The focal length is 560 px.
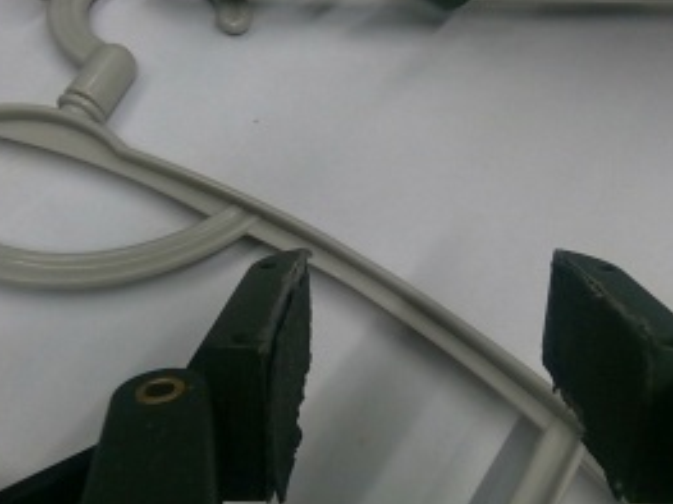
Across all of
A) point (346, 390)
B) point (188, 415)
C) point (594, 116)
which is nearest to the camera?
point (188, 415)

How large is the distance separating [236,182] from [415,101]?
0.070 meters

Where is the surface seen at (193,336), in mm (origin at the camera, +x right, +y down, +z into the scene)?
(-38, 23, 153)

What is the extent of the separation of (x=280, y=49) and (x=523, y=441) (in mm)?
152

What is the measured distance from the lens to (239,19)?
0.661 ft

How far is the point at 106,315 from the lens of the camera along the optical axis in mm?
154

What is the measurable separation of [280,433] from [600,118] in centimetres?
17.6

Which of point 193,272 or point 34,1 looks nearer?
point 193,272

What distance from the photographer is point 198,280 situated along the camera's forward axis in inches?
6.31

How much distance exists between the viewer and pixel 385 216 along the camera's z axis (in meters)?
0.173

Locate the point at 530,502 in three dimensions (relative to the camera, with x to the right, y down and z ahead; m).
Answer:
(0.048, 0.062, 0.132)

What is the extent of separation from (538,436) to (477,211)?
71 mm

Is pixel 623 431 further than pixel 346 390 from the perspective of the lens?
No

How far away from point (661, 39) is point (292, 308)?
21.5 cm

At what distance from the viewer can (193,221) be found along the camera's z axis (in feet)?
0.553

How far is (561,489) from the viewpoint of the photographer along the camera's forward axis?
0.430 feet

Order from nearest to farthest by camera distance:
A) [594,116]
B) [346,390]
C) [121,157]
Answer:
[346,390] → [121,157] → [594,116]

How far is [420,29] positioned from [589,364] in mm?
164

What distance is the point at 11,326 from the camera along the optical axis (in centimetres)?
15.2

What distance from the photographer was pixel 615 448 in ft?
0.246

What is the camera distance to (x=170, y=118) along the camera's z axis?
18.5 cm

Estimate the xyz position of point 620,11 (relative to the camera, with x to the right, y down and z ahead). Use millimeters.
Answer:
(119, -101, 224)

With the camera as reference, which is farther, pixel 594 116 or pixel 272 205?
pixel 594 116
